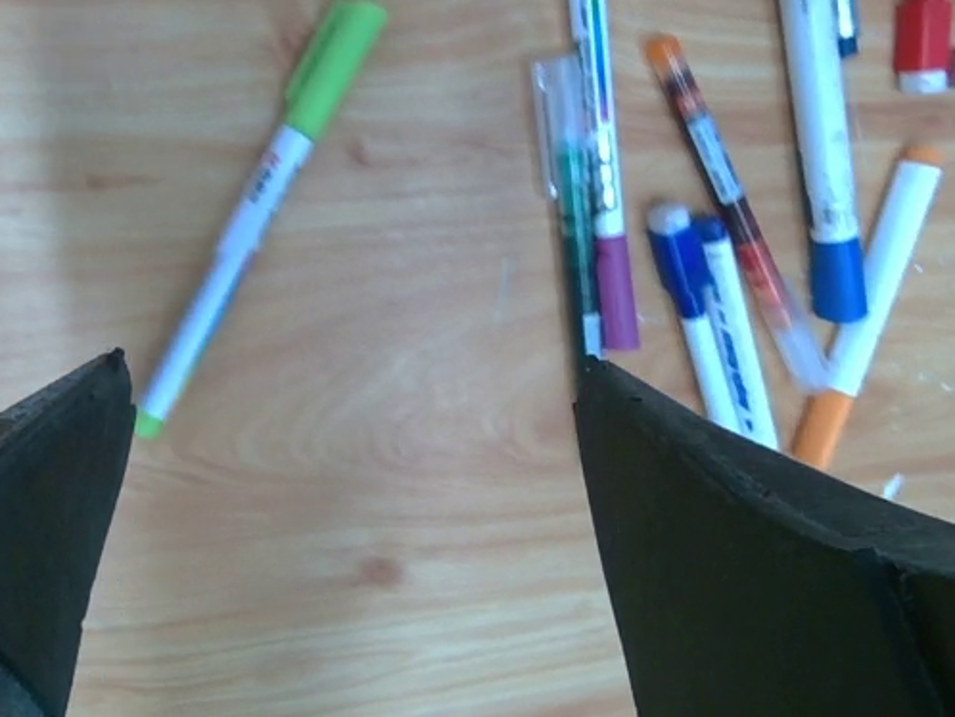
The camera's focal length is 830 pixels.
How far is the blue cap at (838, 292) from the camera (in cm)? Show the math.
Actual span ≈ 2.9 cm
Opposite edges: (834, 244), (841, 322)
Span in the image = √((841 − 834)² + (322 − 244)²) = 78 px
Distance = focal length × actual span / span in the image = 830 × 2.9 / 78 = 30.9 cm
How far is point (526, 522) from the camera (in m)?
0.293
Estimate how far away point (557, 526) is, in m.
0.296
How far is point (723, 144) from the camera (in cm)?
27.9
